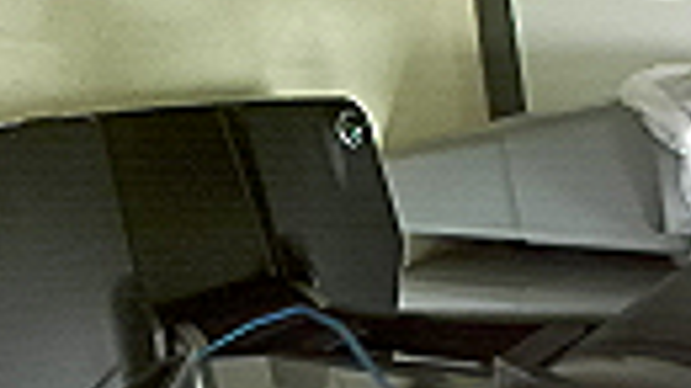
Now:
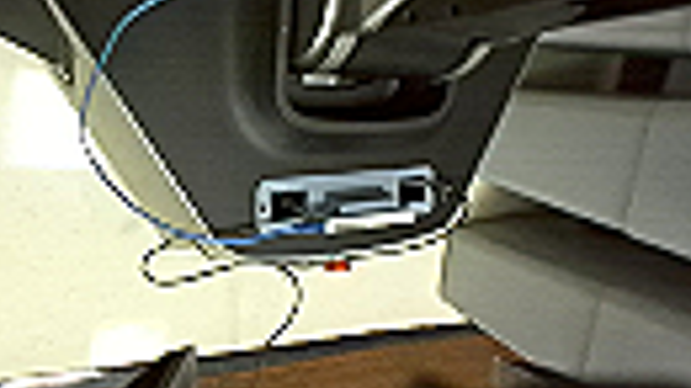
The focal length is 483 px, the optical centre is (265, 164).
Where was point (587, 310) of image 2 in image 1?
out of view
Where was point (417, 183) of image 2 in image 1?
out of view
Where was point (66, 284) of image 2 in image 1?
out of view
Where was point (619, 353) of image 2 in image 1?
out of view
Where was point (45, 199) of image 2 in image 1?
out of view
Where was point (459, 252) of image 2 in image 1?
out of view
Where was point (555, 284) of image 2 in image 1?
out of view
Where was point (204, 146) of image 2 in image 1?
out of view
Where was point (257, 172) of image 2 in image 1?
out of view
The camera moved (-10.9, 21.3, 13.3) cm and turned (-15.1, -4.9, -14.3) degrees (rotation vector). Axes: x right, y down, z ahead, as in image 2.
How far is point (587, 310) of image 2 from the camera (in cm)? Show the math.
In image 1: out of view, so can't triangulate
Estimated depth: about 87.1 cm
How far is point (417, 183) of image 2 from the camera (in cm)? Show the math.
In image 1: out of view, so can't triangulate
Estimated depth: about 54.5 cm
